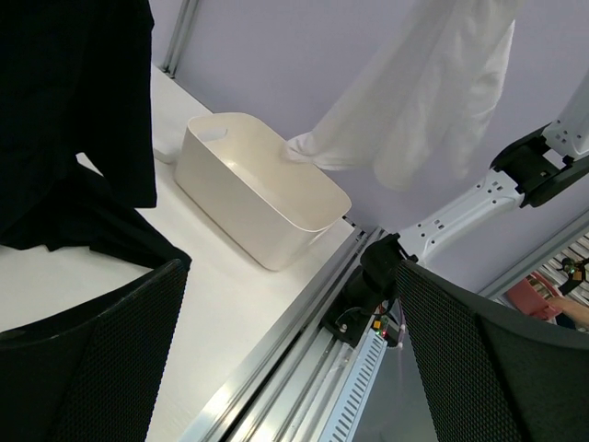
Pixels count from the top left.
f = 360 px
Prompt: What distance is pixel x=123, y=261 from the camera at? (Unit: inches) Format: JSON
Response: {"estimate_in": 19.0}

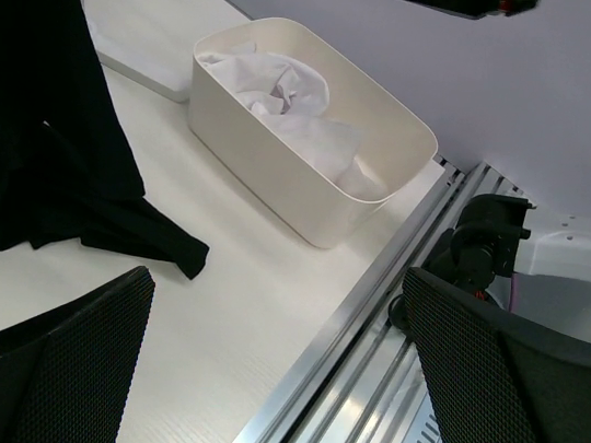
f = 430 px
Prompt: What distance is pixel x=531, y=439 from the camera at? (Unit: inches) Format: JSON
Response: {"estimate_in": 3.0}

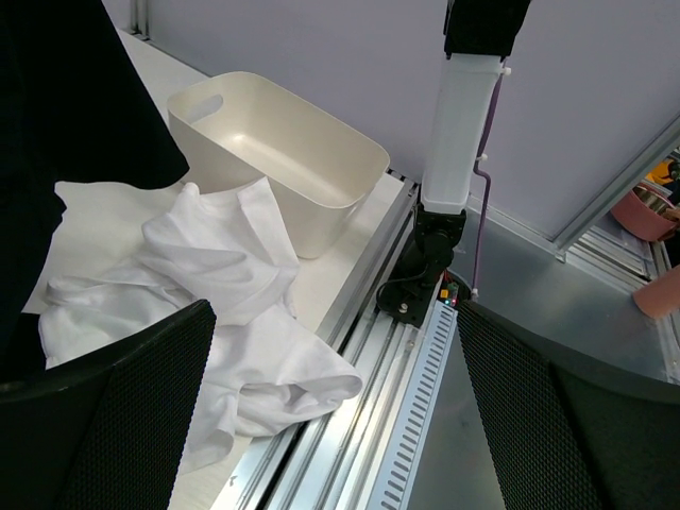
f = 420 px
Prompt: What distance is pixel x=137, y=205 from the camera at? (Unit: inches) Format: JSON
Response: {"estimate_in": 22.3}

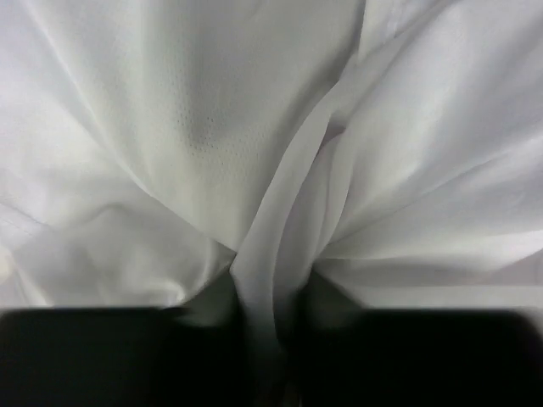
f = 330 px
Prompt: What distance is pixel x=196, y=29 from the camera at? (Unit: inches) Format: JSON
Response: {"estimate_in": 4.3}

